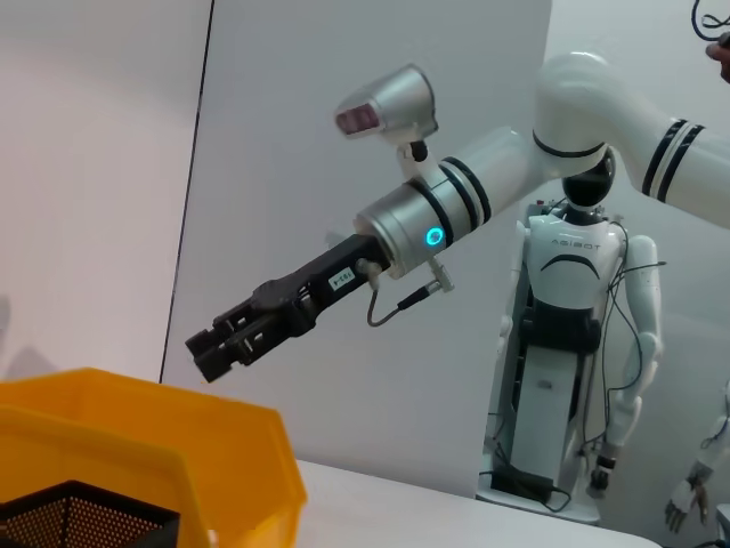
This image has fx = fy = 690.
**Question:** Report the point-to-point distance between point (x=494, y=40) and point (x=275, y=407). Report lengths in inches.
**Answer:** 19.5 inches.

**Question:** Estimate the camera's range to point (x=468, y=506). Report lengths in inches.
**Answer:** 29.4 inches.

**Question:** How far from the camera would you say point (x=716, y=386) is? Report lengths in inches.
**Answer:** 98.8 inches.

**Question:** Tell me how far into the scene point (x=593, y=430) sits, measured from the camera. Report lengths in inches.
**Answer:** 95.9 inches.

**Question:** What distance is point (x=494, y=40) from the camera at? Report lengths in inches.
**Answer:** 31.2 inches.

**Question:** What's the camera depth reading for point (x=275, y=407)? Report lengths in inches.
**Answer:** 32.8 inches.

